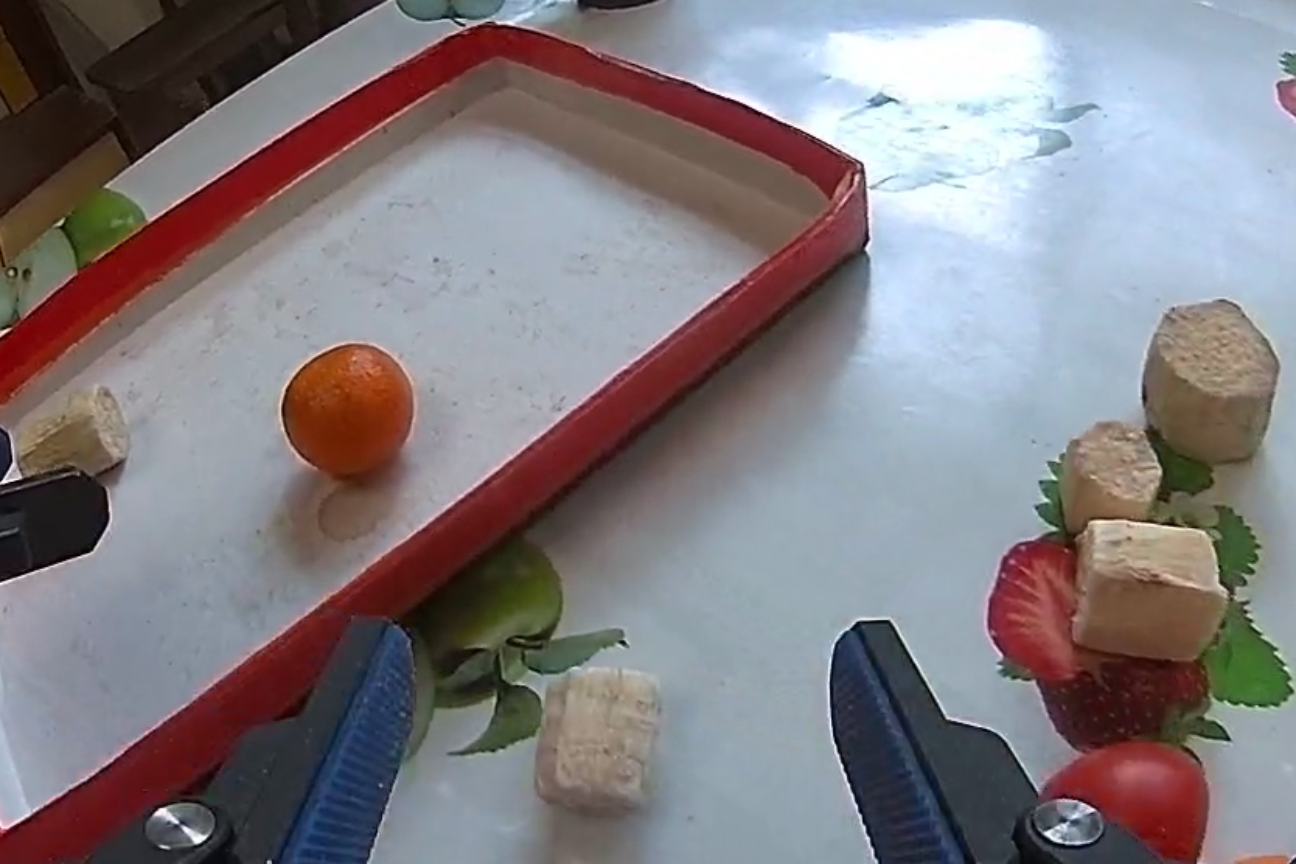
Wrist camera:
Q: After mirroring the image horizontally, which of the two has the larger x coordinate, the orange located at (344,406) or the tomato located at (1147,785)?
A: the orange
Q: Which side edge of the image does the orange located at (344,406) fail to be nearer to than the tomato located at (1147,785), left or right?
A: right
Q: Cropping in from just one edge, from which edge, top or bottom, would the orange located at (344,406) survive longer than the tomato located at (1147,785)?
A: bottom
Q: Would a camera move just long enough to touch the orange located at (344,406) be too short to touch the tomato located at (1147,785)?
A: no
